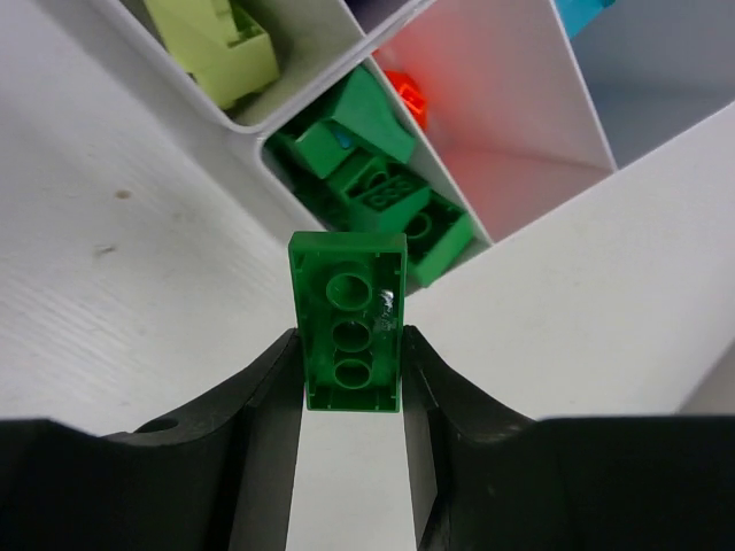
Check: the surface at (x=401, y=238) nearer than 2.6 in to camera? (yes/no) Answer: no
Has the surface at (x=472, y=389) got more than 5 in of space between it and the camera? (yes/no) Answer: no
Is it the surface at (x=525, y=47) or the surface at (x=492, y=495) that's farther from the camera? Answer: the surface at (x=525, y=47)
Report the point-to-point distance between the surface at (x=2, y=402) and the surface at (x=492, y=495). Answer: roughly 9.8 in
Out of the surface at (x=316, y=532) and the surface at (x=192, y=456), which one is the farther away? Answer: the surface at (x=316, y=532)
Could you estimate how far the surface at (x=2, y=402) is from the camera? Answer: roughly 8.3 in
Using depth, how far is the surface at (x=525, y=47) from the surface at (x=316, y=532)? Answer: roughly 13.0 in
